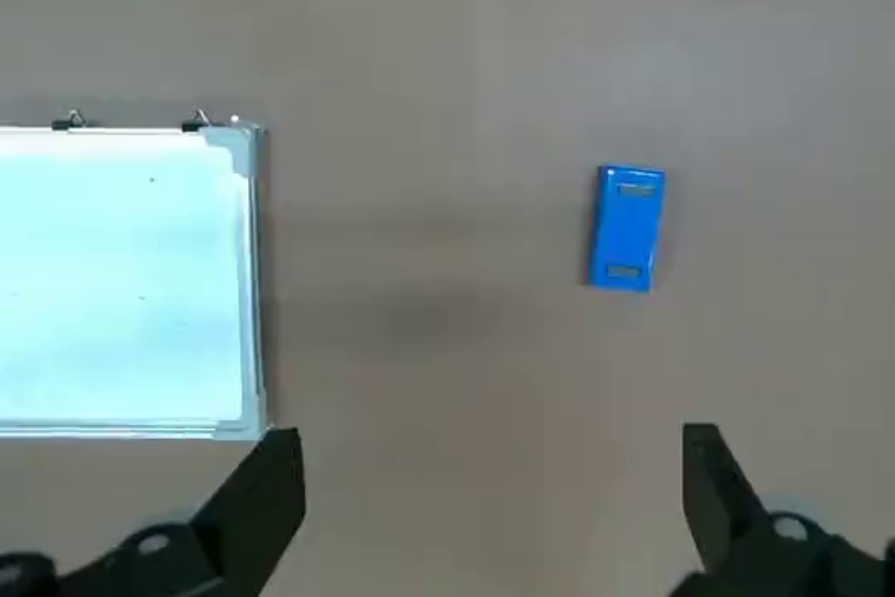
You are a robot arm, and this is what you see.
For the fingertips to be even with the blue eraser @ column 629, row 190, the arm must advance 16.2 inches.
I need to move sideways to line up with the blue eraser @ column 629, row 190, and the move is 3.5 inches right.
